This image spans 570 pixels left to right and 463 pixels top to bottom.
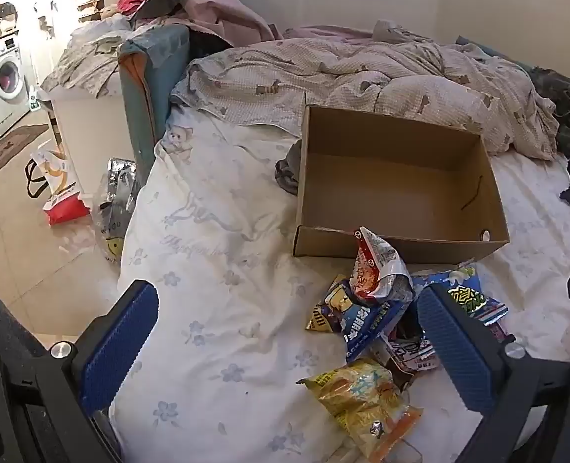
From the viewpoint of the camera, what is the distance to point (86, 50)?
0.63m

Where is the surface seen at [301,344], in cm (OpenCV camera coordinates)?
(1.7, 12.0, 30.9)

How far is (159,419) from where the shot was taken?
0.23 metres

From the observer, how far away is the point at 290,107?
0.71 m

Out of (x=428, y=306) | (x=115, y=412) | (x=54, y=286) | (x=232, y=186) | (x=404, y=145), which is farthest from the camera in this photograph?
(x=54, y=286)

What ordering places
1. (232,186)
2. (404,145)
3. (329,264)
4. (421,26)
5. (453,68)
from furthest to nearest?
(421,26) > (453,68) > (232,186) > (404,145) > (329,264)

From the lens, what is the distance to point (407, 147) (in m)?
0.44

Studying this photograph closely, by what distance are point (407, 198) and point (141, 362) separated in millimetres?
426

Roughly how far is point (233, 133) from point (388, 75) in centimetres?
44.2

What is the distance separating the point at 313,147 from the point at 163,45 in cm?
43.1

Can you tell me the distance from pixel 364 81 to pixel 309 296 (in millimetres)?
576

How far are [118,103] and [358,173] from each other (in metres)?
0.69

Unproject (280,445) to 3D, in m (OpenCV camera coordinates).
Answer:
(-0.004, 0.192, 0.224)

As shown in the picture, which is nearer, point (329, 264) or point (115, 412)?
point (115, 412)

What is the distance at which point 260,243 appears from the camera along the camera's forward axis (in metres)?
0.41

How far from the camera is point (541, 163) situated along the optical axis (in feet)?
2.10

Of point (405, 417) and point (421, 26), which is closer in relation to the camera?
point (405, 417)

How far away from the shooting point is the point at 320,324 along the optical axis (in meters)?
0.32

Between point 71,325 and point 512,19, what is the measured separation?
2.23 metres

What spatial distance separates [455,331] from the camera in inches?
3.15

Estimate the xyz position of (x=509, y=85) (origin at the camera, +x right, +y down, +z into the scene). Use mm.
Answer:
(639, -392, 621)

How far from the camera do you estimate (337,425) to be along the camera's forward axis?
0.788ft

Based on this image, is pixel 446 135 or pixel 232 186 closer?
pixel 446 135
